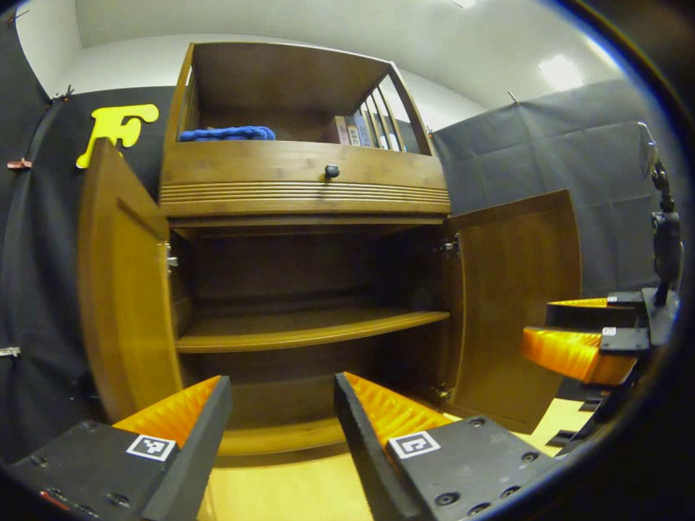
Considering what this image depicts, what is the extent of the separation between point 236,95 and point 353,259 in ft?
2.371

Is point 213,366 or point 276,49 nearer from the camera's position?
point 276,49

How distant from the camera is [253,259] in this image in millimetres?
762

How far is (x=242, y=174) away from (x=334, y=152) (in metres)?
0.180

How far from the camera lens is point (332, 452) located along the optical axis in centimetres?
45.2

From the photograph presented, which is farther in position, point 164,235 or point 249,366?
point 249,366

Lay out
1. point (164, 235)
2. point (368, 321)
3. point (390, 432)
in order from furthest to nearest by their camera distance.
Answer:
point (368, 321)
point (164, 235)
point (390, 432)

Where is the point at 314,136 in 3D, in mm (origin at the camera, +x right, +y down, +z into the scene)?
(-92, -487, 843)

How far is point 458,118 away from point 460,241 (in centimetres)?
183.0

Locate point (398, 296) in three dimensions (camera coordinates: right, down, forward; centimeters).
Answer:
(15.1, 11.9, 77.7)

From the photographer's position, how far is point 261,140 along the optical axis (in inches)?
16.46

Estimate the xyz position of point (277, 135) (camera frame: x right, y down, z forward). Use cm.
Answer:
(-21.5, -48.2, 80.2)

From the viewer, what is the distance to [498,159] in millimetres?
1069

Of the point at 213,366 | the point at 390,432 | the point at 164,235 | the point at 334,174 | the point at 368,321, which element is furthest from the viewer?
the point at 213,366

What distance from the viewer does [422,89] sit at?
5.385 ft

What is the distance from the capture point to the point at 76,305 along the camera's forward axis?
0.526 meters

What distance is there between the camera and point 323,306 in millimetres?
797

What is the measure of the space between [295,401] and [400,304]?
43.6 cm

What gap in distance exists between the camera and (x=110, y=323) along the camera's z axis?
10.8 centimetres

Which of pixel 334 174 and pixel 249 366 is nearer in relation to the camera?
pixel 334 174

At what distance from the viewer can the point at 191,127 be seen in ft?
1.823

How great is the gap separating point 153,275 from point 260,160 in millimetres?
282

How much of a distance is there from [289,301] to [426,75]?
2.266 m
